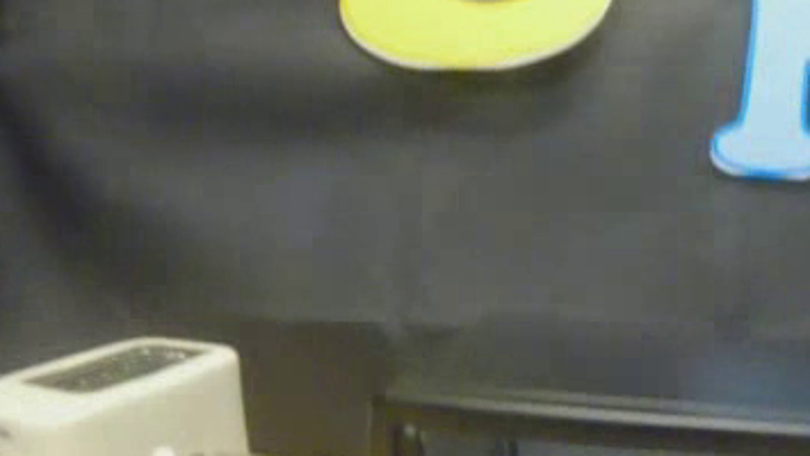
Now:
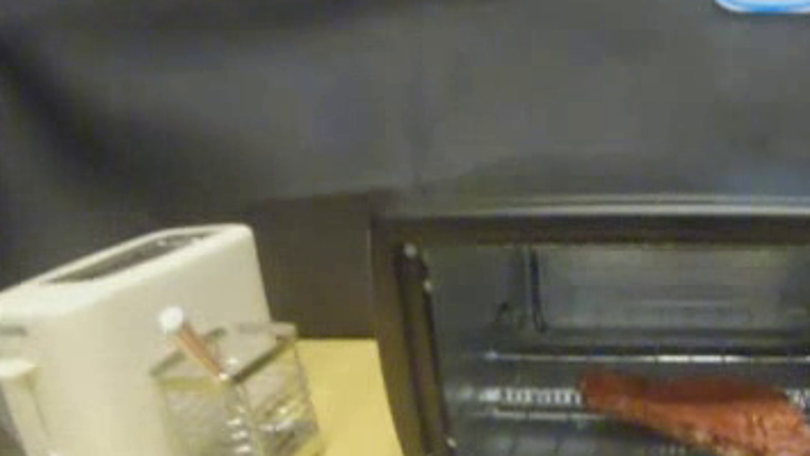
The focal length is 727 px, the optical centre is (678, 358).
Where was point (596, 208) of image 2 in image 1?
[598, 410]
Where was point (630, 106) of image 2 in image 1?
[620, 259]
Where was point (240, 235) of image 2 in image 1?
[226, 359]
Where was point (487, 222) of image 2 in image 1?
[490, 412]
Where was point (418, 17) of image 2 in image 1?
[422, 146]
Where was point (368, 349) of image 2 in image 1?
out of view
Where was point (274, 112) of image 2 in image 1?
[269, 224]
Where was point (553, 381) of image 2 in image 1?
out of view
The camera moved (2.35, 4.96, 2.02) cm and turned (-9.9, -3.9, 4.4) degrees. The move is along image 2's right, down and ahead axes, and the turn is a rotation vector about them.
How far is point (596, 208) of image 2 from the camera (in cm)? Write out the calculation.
Match in image 1: (598, 410)
Lens distortion: too large to triangulate
Depth by eye: about 33.7 cm
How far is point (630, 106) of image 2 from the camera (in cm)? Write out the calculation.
Match in image 1: (620, 259)
Lens distortion: too large to triangulate
Depth by eye: about 68.4 cm
